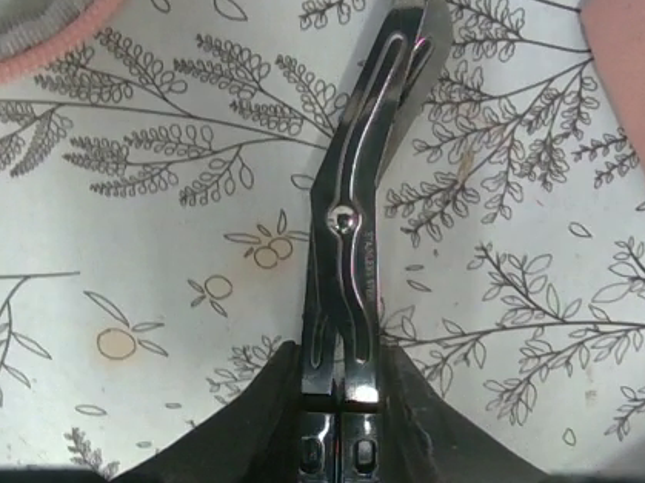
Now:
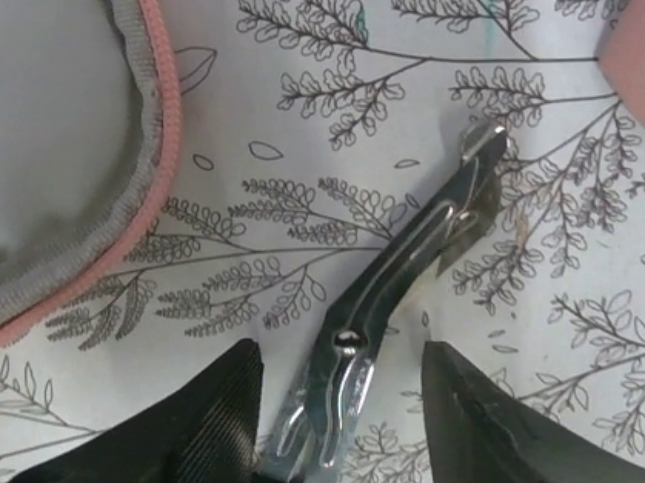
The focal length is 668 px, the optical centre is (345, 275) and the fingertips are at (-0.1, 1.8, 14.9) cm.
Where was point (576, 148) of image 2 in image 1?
[538, 96]
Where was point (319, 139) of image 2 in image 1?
[289, 12]
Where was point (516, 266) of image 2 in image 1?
[451, 202]
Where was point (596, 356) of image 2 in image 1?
[504, 314]
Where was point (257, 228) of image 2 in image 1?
[199, 91]
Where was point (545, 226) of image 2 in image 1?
[489, 168]
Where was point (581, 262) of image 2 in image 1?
[513, 214]
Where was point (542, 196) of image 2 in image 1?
[494, 135]
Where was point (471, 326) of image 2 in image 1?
[392, 254]
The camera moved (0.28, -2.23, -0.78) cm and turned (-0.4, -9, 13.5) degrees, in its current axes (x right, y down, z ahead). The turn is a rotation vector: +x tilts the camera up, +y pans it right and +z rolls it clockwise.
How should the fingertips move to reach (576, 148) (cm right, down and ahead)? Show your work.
Match in image 1: (538, 96)
Lens distortion: small
Without the rotation = (538, 96) rotated by (0.4, 9, -13.5) degrees = (606, 26)
Parallax in y = 26 − 148 = -122 px
Pixels from centre = 26 − 275 = -249 px
Depth = (focal length × move down − pixels from centre × move ahead) ÷ parallax = (668 × (-2.23) − (-249) × (-0.78)) ÷ (-122) = (-1489.64 − 194.22) ÷ (-122) = -1683.86 ÷ (-122) = 13.8 cm
Right of the camera = (x − centre x) × depth ÷ focal length = (576 − 345) × 13.8 ÷ 668 = 4.8 cm
Down from the camera = (y − centre y) × depth ÷ focal length = (148 − 275) × 13.8 ÷ 668 = -2.6 cm
From the fingertips = (right, down, depth) − fingertips = (4.8, -2.6, 13.8) − (-0.1, 1.8, 14.9) = (4.9, -4.4, -1.1) cm
Between the fingers? no
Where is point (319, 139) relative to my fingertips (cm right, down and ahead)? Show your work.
Match in image 1: (289, 12)
Lens distortion: small
Without the rotation = (289, 12) rotated by (0.4, 9, -13.5) degrees = (333, 17)
Parallax in y = 17 − 139 = -122 px
Pixels from centre = 17 − 275 = -258 px
Depth = (focal length × move down − pixels from centre × move ahead) ÷ parallax = (668 × (-2.23) − (-258) × (-0.78)) ÷ (-122) = (-1489.64 − 201.24) ÷ (-122) = -1690.88 ÷ (-122) = 13.9 cm
Right of the camera = (x − centre x) × depth ÷ focal length = (319 − 345) × 13.9 ÷ 668 = -0.5 cm
Down from the camera = (y − centre y) × depth ÷ focal length = (139 − 275) × 13.9 ÷ 668 = -2.8 cm
From the fingertips = (right, down, depth) − fingertips = (-0.5, -2.8, 13.9) − (-0.1, 1.8, 14.9) = (-0.4, -4.6, -1.0) cm
Between the fingers? no
